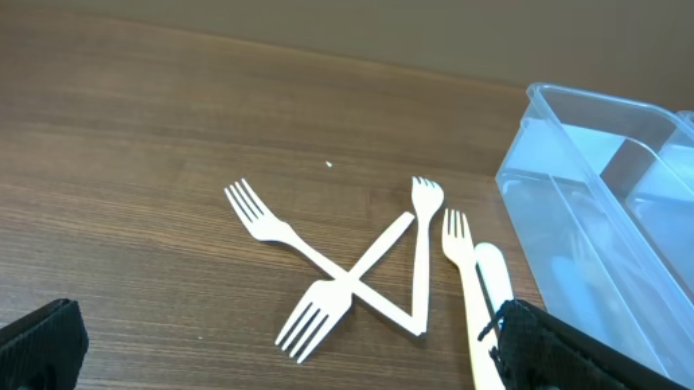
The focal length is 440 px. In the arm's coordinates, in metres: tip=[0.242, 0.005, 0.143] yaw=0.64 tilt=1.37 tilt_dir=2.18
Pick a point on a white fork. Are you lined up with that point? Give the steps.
White fork: pixel (429, 194)
Where the gripper would land if it went straight down: below the picture
Offset right in the picture: about 0.142 m
Offset up in the picture: about 0.227 m
Picture right, in the arm's axes = (cos(yaw), sin(yaw)) = (cos(0.64), sin(0.64)) = (0.802, 0.597)
Picture up, in the arm's axes = (-sin(yaw), cos(yaw)) = (-0.597, 0.802)
Move = offset right * picture right + offset up * picture up = 0.142 * (0.802, 0.597) + 0.227 * (-0.597, 0.802) = (-0.022, 0.267) m
Target = tip + move = (0.242, 0.005) + (-0.022, 0.267) = (0.220, 0.272) m
Distance to move = sqrt((-0.022)^2 + 0.267^2) = 0.268 m
Lined up (within 0.02 m)? 0.268 >= 0.02, so no
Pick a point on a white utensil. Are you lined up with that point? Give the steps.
White utensil: pixel (488, 389)
Where the gripper would land if it went straight down: below the picture
Offset right in the picture: about 0.139 m
Offset up in the picture: about 0.064 m
Picture right, in the arm's axes = (cos(yaw), sin(yaw)) = (cos(0.64), sin(0.64)) = (0.802, 0.597)
Picture up, in the arm's axes = (-sin(yaw), cos(yaw)) = (-0.597, 0.802)
Move = offset right * picture right + offset up * picture up = 0.139 * (0.802, 0.597) + 0.064 * (-0.597, 0.802) = (0.073, 0.134) m
Target = tip + move = (0.242, 0.005) + (0.073, 0.134) = (0.315, 0.139) m
Distance to move = sqrt(0.073^2 + 0.134^2) = 0.153 m
Lined up (within 0.02 m)? 0.153 >= 0.02, so no
